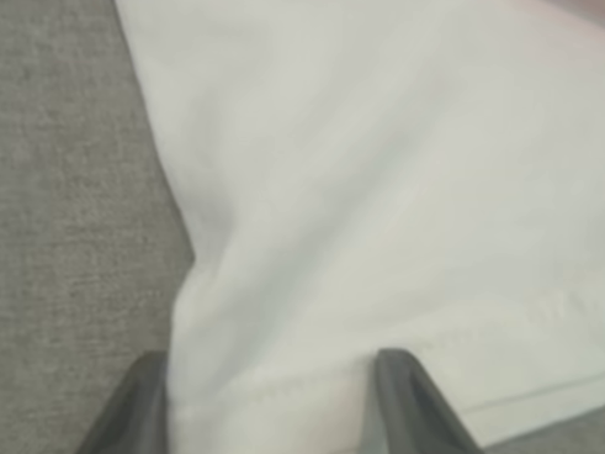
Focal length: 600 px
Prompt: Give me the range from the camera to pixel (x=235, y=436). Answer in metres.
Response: approx. 0.095 metres

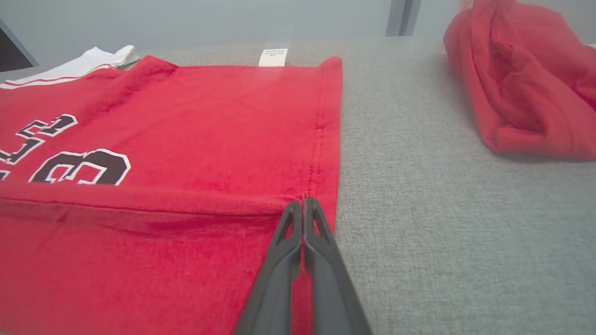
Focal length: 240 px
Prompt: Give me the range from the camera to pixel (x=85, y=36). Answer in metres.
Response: approx. 0.614 metres

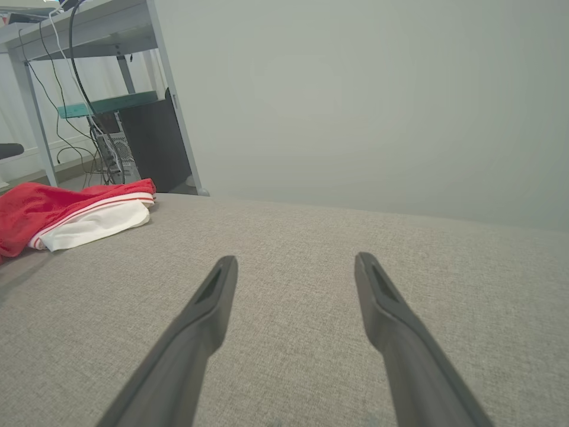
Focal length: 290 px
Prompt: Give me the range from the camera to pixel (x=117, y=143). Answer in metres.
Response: approx. 1.349 metres

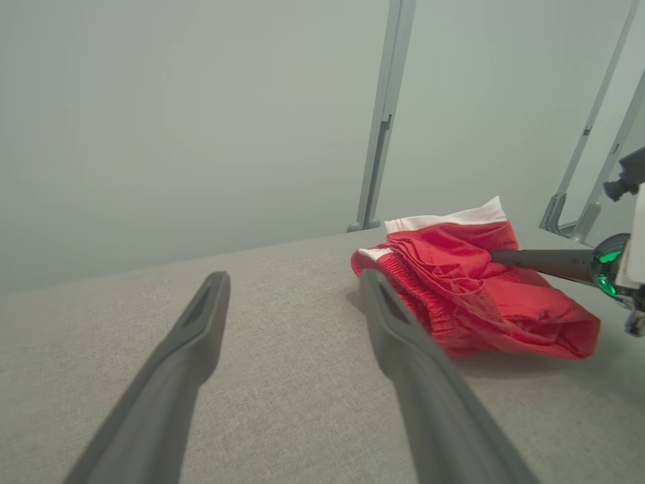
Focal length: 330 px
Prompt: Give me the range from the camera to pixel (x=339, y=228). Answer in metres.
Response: approx. 0.848 metres

